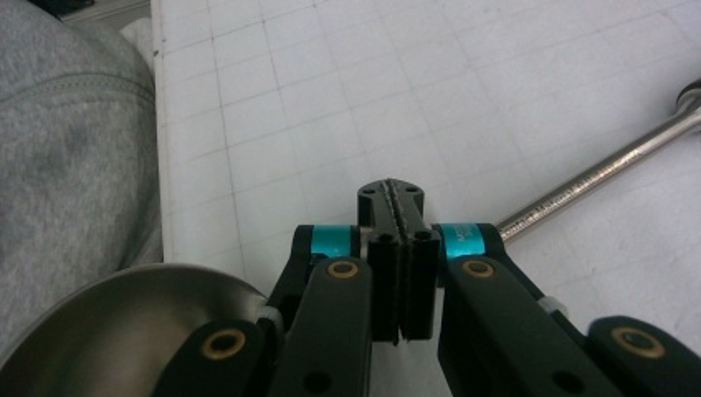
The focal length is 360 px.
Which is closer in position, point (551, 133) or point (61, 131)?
point (551, 133)

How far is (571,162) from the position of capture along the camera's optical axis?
0.11 m

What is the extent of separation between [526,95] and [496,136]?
0.064 ft

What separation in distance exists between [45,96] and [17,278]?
9.6 cm

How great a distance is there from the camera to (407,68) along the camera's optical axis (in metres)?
0.13

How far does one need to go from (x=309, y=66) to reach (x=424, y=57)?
4.4 centimetres

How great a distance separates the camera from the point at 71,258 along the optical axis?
0.17m

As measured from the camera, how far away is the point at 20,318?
0.529 feet

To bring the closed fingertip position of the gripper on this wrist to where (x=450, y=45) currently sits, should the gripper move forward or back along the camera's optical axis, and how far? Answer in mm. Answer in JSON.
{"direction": "forward", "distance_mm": 23}

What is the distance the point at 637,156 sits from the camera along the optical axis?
103 mm

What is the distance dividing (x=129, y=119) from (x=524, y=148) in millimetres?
207

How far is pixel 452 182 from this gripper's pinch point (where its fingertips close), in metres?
0.03

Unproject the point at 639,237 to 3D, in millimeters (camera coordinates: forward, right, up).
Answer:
(98, 79, -11)

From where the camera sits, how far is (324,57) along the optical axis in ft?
0.47

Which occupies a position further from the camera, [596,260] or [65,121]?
[65,121]

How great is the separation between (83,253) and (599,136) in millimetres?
222

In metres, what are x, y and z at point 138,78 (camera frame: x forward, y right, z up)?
(0.225, -0.134, 0.075)

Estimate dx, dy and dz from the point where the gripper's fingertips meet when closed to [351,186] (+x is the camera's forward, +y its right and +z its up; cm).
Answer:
(0.5, -0.8, 1.0)

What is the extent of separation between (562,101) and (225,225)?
0.12 m

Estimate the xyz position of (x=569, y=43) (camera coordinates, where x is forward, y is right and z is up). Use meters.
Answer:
(0.127, 0.078, 0.055)

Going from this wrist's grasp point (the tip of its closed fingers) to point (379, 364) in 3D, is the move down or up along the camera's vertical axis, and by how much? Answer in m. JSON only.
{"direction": "down", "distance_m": 0.032}

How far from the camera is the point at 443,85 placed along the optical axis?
0.13 m

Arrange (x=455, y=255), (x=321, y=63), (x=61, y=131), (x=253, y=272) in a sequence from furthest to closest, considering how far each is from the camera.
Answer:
(x=61, y=131) > (x=321, y=63) > (x=253, y=272) > (x=455, y=255)

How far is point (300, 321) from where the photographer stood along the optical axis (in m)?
0.06

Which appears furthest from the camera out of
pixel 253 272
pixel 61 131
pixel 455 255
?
pixel 61 131

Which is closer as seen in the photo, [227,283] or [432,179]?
[227,283]

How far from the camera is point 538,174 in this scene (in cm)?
10.9
